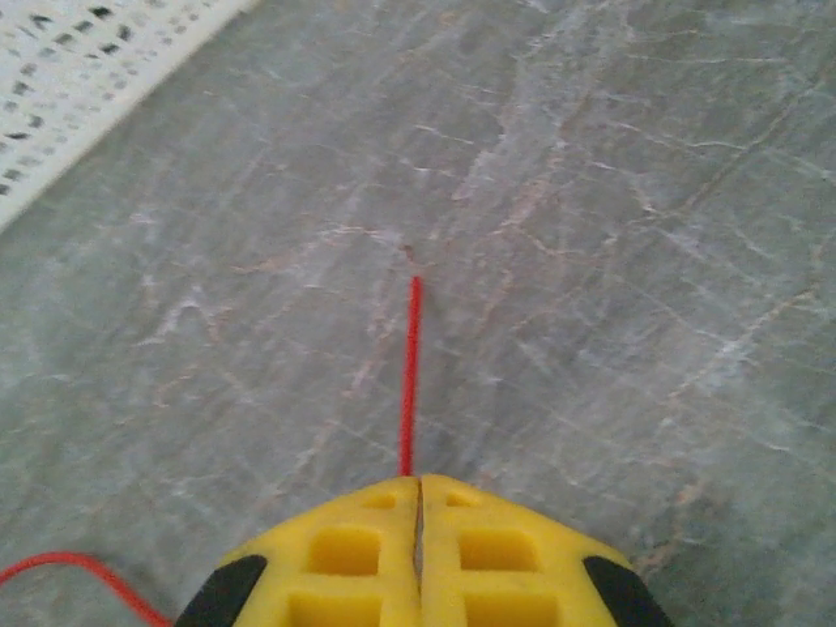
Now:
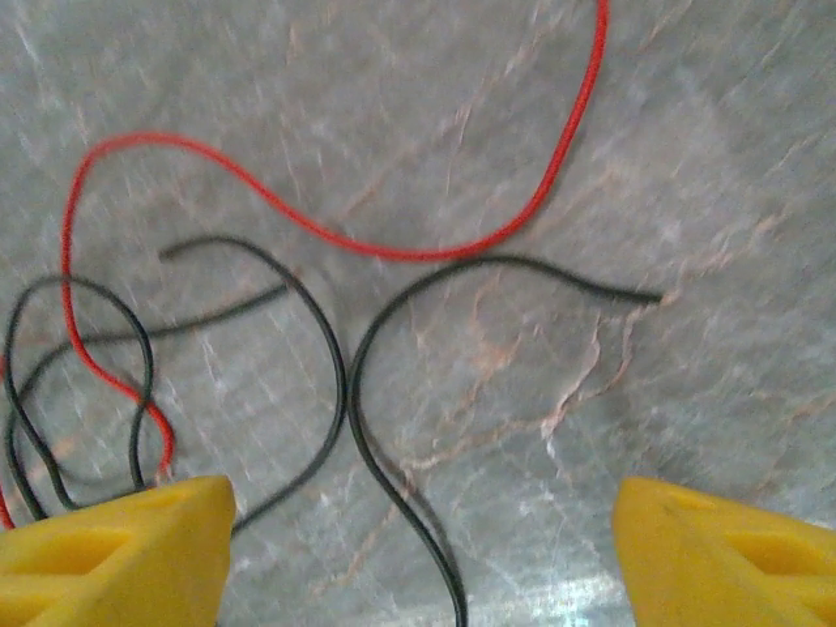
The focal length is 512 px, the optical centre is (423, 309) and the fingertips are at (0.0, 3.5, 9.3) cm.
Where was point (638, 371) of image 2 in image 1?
out of view
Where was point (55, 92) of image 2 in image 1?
out of view
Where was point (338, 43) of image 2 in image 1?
[198, 396]
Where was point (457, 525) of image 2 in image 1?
out of view
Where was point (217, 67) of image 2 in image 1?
[87, 445]
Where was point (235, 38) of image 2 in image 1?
[105, 412]
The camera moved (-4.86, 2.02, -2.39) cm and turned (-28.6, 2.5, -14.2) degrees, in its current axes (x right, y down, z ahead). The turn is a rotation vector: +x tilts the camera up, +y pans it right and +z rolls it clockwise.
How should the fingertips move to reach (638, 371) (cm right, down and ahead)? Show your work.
Match in image 1: out of view, so can't triangulate
Estimated depth: about 14.9 cm
Right of the camera = (x - centre x) * depth / focal length = (638 - 423) * 14.9 / 512 = 6.3 cm
Down from the camera = (y - centre y) * depth / focal length = (371 - 309) * 14.9 / 512 = 1.8 cm
Offset = (right, down, depth) - fingertips = (6.3, 1.8, 14.9) - (0.0, 3.5, 9.3) = (6.3, -1.7, 5.6) cm
If I closed now, would that point be between the fingertips? no
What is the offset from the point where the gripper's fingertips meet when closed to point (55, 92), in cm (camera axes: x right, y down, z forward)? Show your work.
Match in image 1: out of view, so can't triangulate
Estimated depth: about 22.6 cm
Right of the camera: about -16.4 cm
Down from the camera: about -9.7 cm
Offset = (right, down, depth) - fingertips = (-16.4, -9.7, 22.6) - (0.0, 3.5, 9.3) = (-16.4, -13.2, 13.3) cm
If I closed now, would that point be between the fingertips? no
